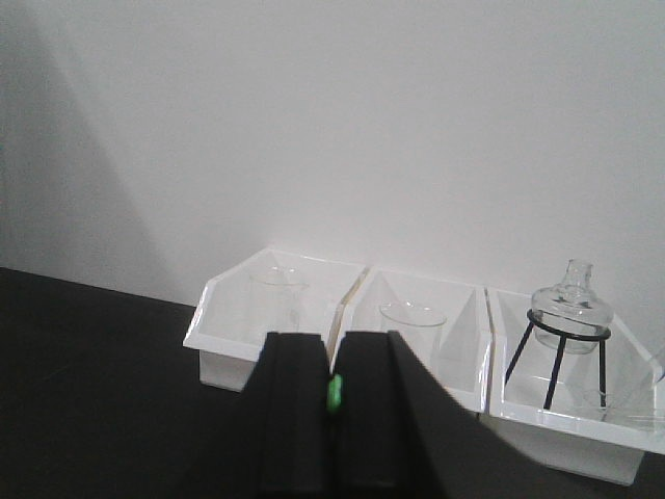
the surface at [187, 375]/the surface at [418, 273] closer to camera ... The surface at [187, 375].
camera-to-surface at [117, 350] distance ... 63.1 centimetres.
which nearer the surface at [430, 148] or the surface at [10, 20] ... The surface at [430, 148].
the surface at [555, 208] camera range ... 65.7 centimetres.
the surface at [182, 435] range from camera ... 48.4 centimetres.
